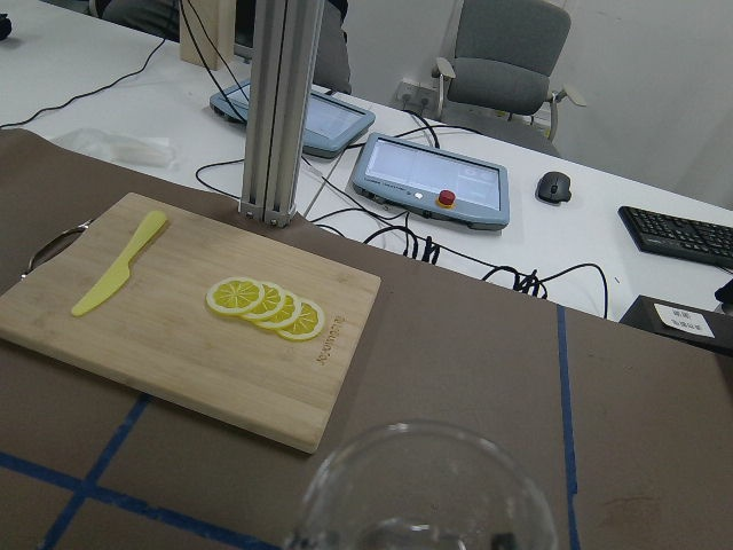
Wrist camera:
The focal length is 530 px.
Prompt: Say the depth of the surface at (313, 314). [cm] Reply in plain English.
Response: The depth is 56.0 cm.

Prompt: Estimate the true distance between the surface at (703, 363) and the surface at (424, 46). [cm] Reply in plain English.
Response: Straight line: 204.9 cm.

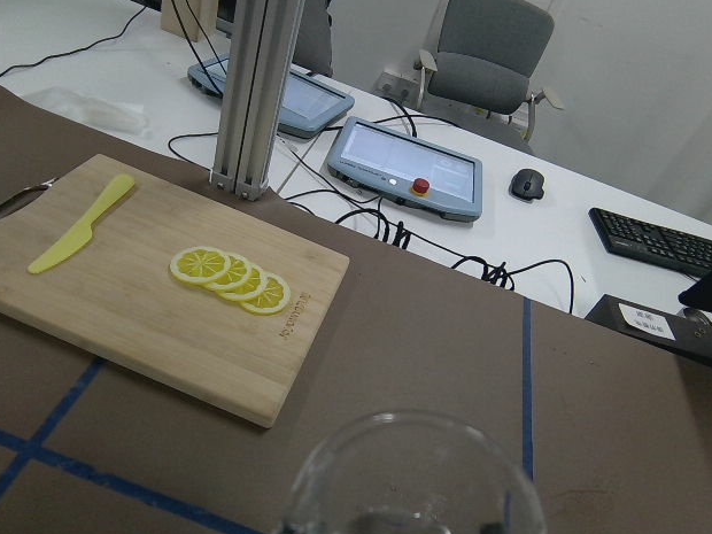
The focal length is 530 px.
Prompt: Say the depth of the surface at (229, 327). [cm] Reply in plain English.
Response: The depth is 50.2 cm.

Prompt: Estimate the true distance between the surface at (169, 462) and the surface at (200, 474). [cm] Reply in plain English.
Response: Straight line: 2.6 cm.

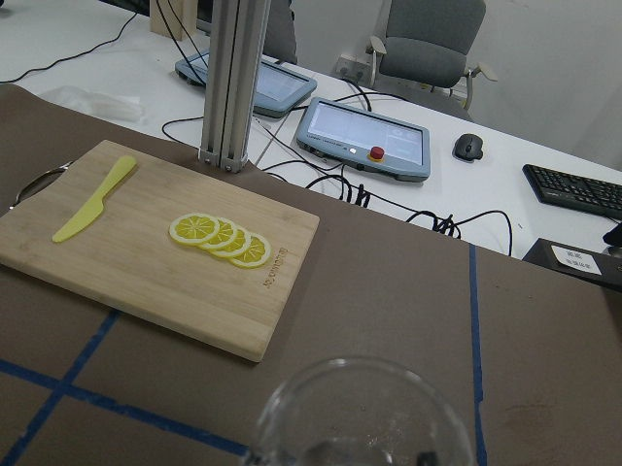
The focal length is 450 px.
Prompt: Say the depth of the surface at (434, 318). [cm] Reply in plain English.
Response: The depth is 56.2 cm.

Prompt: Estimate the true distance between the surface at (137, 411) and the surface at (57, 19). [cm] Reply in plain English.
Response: Straight line: 115.6 cm.

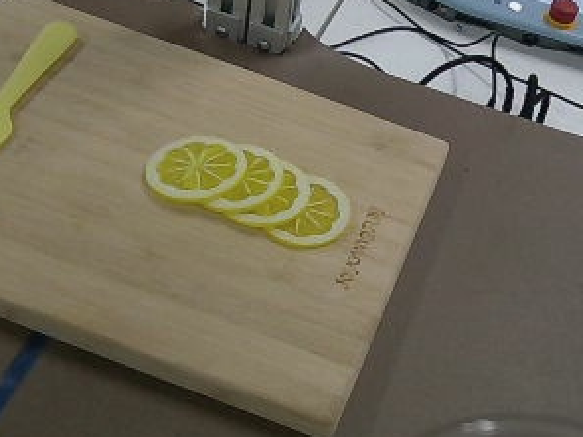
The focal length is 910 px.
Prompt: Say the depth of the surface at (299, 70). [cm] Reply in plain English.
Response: The depth is 66.5 cm.

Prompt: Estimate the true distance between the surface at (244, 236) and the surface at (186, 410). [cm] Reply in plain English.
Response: Straight line: 10.7 cm.

